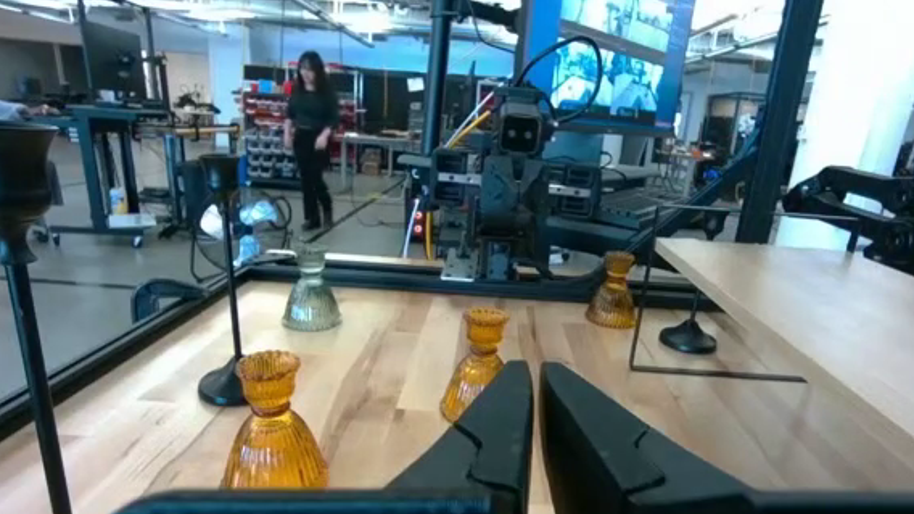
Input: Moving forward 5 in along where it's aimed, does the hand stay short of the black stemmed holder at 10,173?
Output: no
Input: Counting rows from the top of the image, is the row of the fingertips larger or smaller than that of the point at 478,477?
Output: smaller
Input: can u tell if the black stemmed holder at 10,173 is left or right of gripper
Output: left
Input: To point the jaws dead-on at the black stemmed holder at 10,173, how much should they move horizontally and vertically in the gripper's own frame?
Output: 6.9 in left / 1.3 in up
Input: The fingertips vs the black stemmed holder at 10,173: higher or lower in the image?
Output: lower
